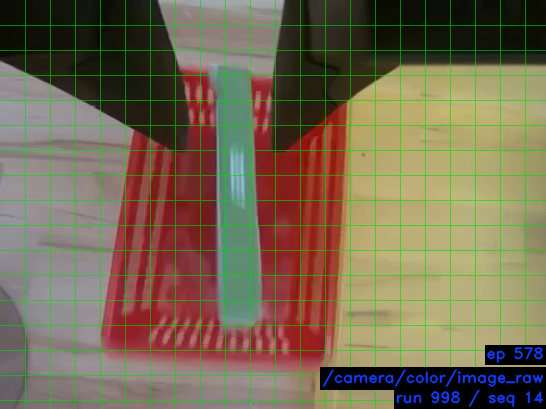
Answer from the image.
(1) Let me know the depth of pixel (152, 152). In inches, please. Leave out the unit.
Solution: 8
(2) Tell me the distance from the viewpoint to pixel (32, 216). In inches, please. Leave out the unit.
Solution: 9
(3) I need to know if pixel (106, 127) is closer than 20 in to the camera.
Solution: yes
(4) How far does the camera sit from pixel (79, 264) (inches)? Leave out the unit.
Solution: 9
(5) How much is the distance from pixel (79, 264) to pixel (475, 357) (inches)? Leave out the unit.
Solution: 11
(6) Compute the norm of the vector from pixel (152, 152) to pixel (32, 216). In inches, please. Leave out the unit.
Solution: 4
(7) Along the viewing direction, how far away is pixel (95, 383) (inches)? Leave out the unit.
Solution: 9
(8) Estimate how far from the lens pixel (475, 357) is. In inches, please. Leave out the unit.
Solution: 10
